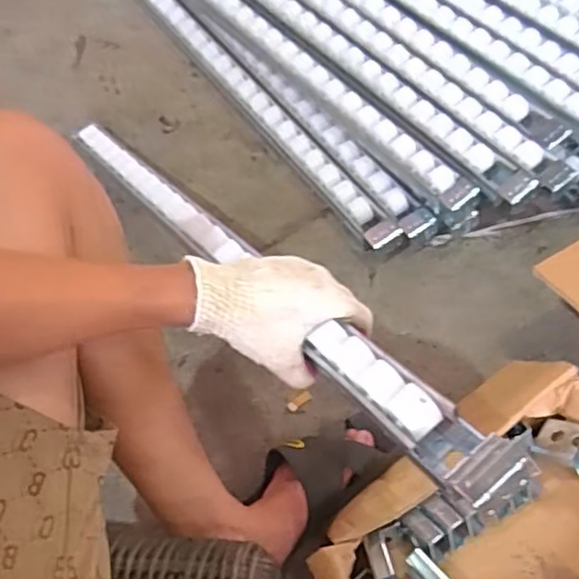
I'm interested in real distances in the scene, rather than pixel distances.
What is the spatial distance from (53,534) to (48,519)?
0.011 metres

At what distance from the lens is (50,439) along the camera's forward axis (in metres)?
0.479

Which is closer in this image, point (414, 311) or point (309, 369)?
point (309, 369)

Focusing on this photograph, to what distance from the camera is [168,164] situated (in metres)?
1.023

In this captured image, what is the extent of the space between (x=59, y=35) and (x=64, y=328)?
0.963m

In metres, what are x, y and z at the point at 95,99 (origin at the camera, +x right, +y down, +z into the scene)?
(-0.306, -0.302, 1.161)

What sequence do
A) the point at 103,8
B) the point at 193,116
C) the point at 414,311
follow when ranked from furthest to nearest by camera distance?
the point at 103,8, the point at 193,116, the point at 414,311

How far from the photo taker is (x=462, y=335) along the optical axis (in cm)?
79.2

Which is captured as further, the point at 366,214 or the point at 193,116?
the point at 193,116

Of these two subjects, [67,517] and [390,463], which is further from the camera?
[390,463]

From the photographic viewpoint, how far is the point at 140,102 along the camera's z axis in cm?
112.0

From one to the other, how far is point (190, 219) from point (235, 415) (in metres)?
0.234

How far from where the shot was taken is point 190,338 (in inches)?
33.18

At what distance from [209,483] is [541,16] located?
0.809 m

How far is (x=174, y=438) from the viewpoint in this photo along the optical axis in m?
0.583

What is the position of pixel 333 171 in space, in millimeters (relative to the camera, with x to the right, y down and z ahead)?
(64, -158, 915)

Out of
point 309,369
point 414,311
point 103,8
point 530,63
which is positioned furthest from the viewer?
point 103,8

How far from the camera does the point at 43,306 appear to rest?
0.453 meters

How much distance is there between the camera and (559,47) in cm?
91.7

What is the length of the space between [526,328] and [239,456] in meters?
0.382

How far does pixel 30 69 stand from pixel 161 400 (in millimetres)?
858

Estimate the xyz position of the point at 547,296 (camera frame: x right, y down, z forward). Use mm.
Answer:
(329, 8, 802)

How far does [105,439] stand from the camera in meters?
0.502
